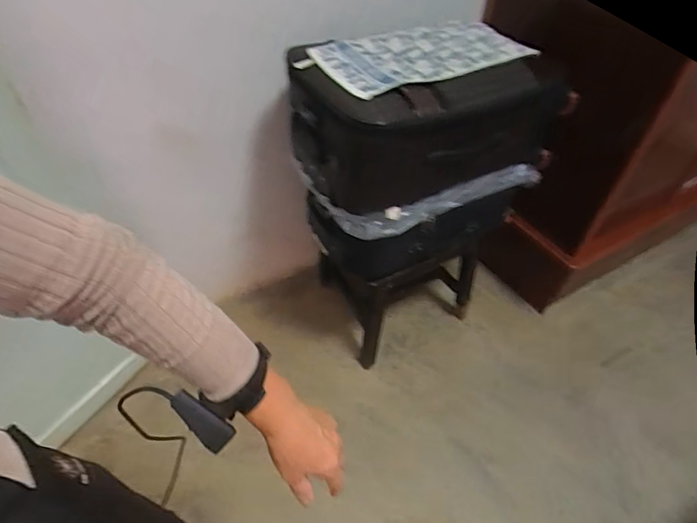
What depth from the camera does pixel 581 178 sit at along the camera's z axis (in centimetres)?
106.3

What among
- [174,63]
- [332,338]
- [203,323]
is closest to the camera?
[203,323]

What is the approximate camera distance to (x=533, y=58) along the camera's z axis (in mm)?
815

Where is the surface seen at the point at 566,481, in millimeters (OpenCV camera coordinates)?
(593, 599, 1116)

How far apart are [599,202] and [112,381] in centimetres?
147.7

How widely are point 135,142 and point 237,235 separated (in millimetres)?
420

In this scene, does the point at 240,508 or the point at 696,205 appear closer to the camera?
the point at 240,508

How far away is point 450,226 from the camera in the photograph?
3.303 ft

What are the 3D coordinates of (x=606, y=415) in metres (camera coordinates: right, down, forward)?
(0.777, 0.464, 1.237)

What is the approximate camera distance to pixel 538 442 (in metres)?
1.19

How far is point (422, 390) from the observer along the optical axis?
51.67 inches

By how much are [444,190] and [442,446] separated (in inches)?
29.48

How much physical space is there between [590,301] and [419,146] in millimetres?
1090

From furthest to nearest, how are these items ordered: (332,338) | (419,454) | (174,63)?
(332,338) → (419,454) → (174,63)

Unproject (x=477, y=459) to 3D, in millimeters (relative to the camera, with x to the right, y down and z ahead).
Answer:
(366, 563, 1164)

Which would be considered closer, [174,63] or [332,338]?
[174,63]

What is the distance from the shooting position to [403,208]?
2.945 feet

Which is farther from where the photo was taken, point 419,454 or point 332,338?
point 332,338

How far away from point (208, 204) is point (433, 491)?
110.4 cm

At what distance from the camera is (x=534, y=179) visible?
3.351 feet

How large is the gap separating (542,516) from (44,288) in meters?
1.24

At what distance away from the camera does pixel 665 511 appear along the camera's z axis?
104.4 cm

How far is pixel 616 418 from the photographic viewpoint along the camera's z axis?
122.7 cm
